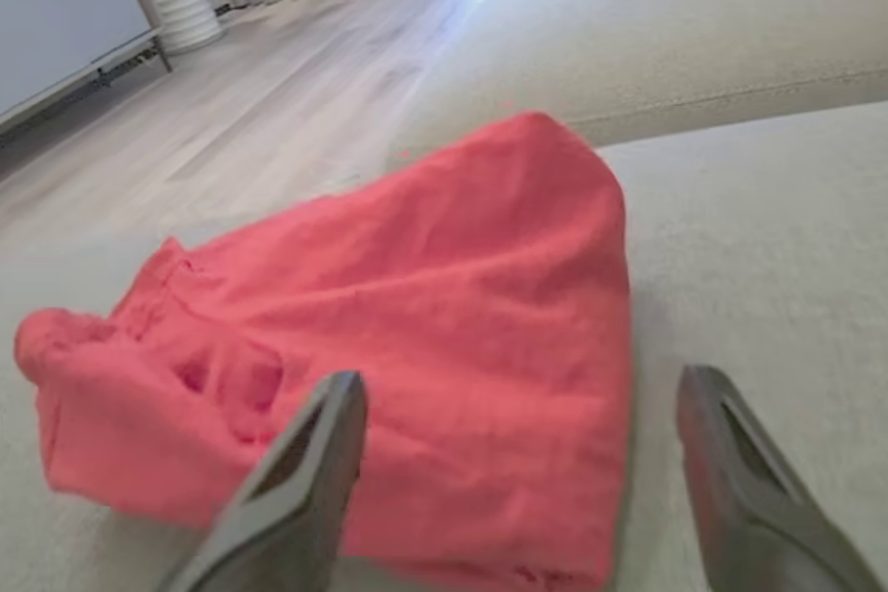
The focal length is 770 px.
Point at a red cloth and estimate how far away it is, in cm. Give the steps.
Position in the image: (436, 282)
Edges: (17, 355), (630, 355)
Size in the image = 630 - 17 = 613 px
Actual size ≈ 16.4 cm
Distance from the camera = focal length · actual size / size in the image = 770 · 16.4 / 613 = 20.6 cm
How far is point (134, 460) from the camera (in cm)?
19.7
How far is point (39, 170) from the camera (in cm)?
225.7
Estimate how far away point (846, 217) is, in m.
0.288
